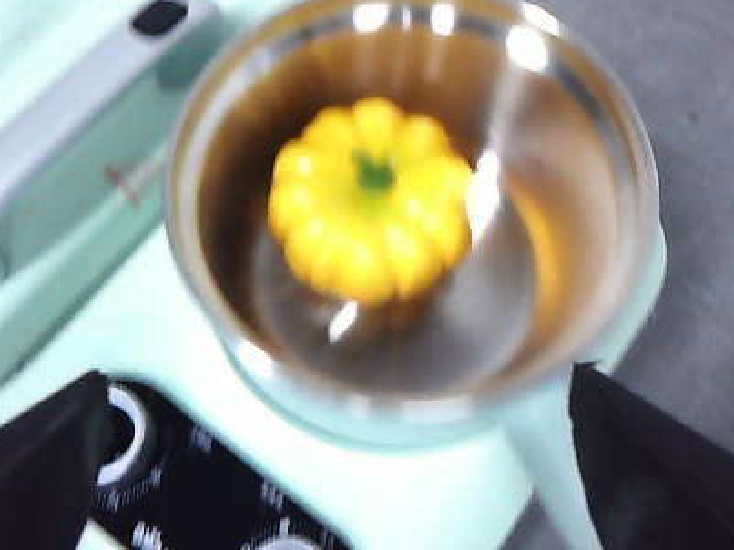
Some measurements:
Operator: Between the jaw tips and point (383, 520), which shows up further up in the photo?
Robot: The jaw tips are further up in the photo.
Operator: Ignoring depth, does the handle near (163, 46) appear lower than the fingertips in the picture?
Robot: No.
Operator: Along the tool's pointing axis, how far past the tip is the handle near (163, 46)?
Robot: It's 19.8 centimeters.
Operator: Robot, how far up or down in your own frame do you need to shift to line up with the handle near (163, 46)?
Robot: Move 1.5 centimeters up.
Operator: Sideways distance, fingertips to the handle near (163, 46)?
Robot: 6.5 centimeters to the left or so.
